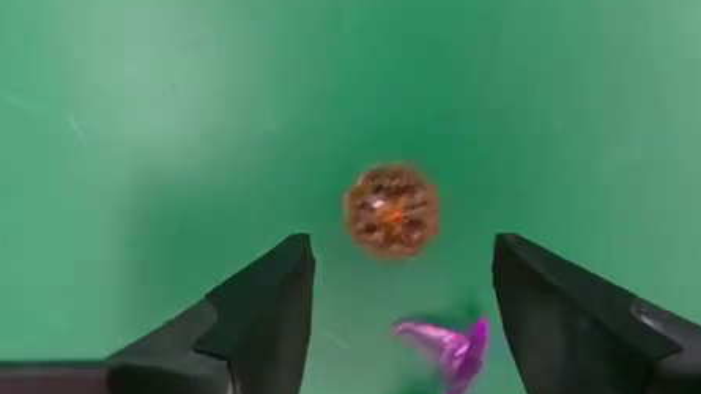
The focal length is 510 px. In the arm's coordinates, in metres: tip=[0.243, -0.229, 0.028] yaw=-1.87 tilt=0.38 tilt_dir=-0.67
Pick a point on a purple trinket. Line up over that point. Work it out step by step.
Purple trinket: at (451, 352)
Spot straight below the gripper: (396, 253)
Error right in the picture ≈ 0.014 m
Error up in the picture ≈ -0.025 m
Picture right, in the arm's axes = (cos(yaw), sin(yaw)) = (cos(-1.87), sin(-1.87)) = (-0.295, -0.956)
Picture up, in the arm's axes = (-sin(yaw), cos(yaw)) = (0.956, -0.295)
Move = error right · picture right + error up · picture up = 0.014 · (-0.295, -0.956) + (-0.025) · (0.956, -0.295) = (-0.028, -0.006) m
New position = tip + move = (0.243, -0.229) + (-0.028, -0.006) = (0.215, -0.235) m
Length of the move = √((-0.028)² + (-0.006)²) = 0.029 m
Lined up to begin with (within 0.02 m)? 0.029 ≥ 0.02, so no
